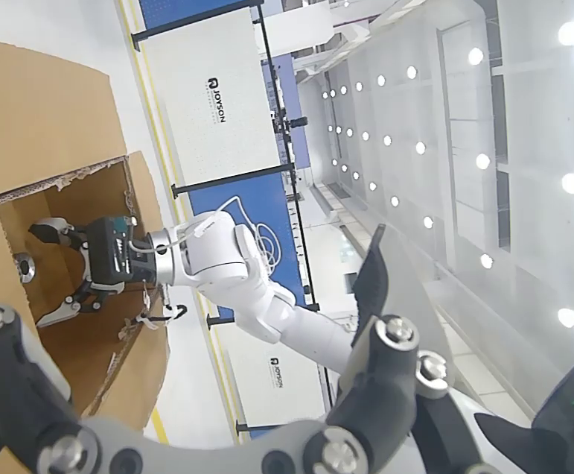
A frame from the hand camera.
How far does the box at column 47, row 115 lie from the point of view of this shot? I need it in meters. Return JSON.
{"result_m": 0.29}

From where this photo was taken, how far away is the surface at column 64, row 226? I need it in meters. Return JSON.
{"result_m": 0.41}

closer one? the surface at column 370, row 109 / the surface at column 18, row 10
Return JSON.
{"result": "surface at column 18, row 10"}

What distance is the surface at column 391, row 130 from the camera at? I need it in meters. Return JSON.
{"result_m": 7.31}

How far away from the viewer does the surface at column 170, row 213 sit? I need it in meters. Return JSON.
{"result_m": 3.16}

